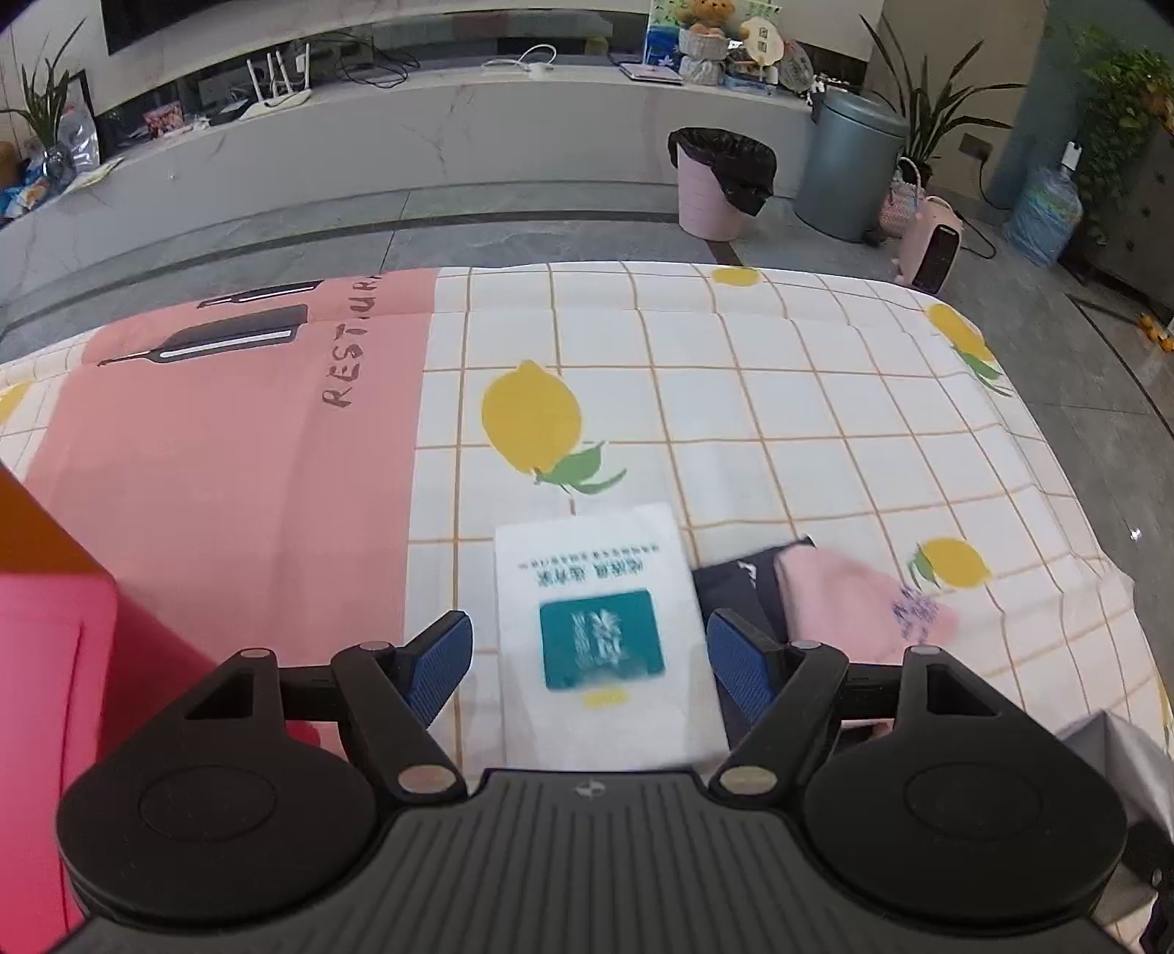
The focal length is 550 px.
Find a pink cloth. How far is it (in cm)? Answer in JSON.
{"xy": [837, 601], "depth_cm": 18.0}
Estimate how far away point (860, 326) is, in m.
0.318
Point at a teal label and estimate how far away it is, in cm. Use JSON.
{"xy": [596, 641], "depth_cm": 17.3}
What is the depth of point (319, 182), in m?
1.164
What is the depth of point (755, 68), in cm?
113.4
